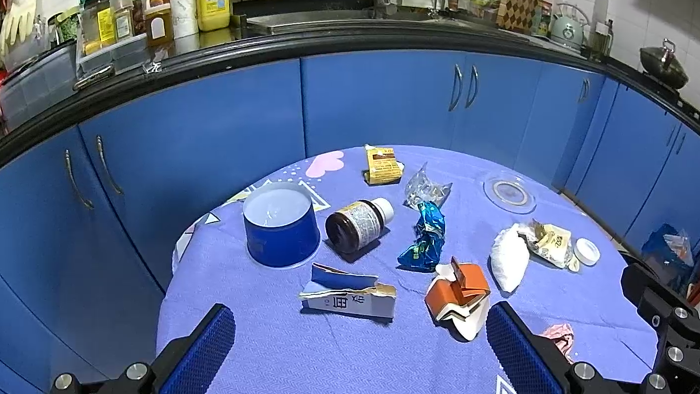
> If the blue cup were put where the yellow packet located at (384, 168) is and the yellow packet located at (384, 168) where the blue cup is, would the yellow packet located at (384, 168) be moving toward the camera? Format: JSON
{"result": "yes"}
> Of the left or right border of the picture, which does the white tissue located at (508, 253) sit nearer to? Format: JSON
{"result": "right"}
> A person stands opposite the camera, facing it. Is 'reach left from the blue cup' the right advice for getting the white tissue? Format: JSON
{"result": "yes"}
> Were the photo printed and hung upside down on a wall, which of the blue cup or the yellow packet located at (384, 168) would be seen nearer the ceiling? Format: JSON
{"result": "the blue cup"}
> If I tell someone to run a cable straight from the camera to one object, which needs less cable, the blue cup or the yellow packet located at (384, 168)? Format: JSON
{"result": "the blue cup"}
